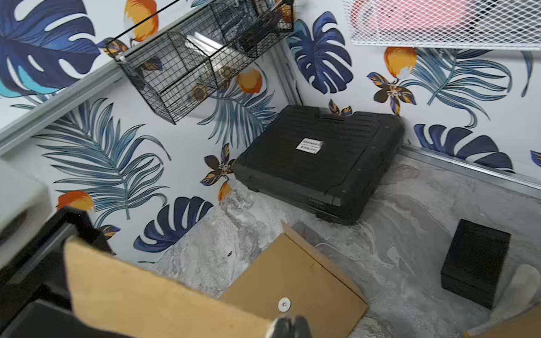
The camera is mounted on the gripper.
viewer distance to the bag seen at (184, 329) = 127 mm
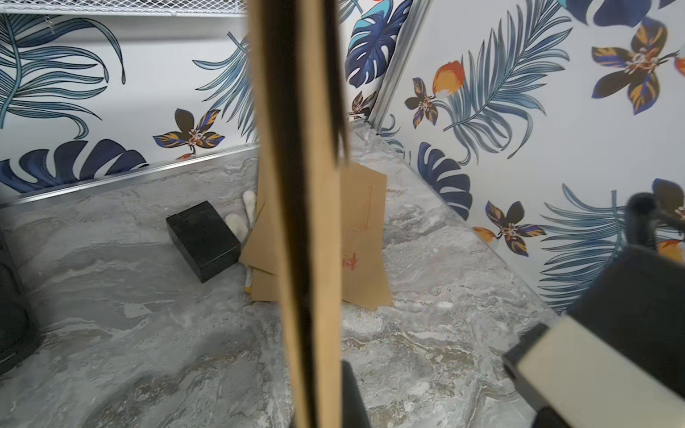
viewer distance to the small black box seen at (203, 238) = 447 mm
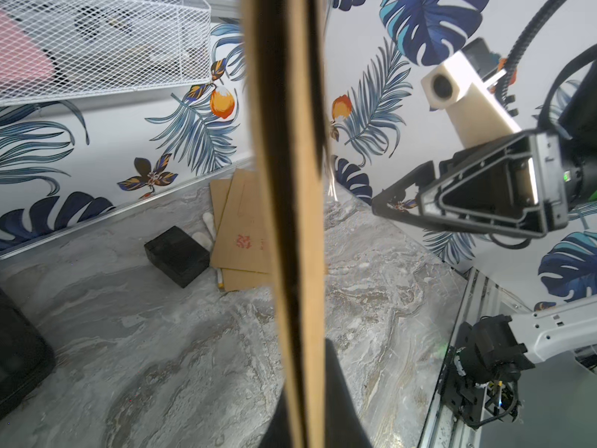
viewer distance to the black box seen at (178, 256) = 508 mm
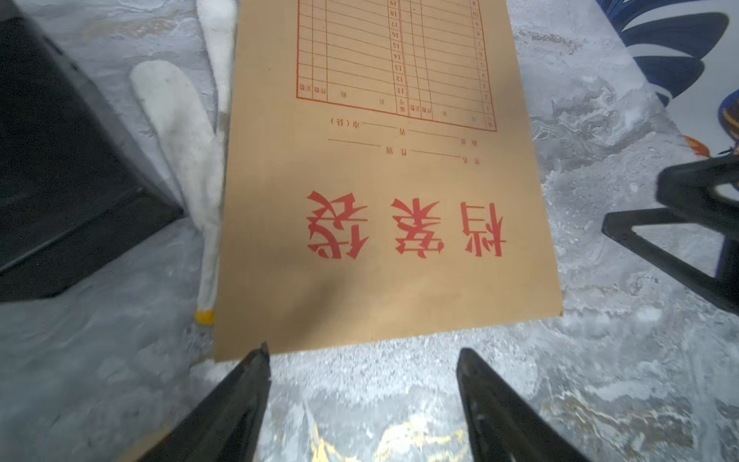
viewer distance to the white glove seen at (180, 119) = 153 mm
